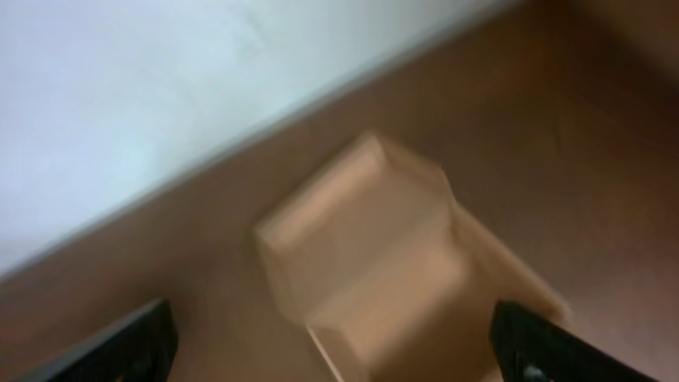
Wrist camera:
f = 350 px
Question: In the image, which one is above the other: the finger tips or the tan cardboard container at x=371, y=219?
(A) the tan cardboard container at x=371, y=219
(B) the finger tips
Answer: (A)

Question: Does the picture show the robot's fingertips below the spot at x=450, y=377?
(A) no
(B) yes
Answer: (A)

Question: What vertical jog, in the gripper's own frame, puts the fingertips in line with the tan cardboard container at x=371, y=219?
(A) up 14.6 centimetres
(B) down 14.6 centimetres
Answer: (B)

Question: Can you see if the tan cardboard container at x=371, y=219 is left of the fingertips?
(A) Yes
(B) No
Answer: (B)

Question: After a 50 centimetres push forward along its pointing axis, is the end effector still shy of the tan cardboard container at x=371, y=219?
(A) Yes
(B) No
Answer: (B)

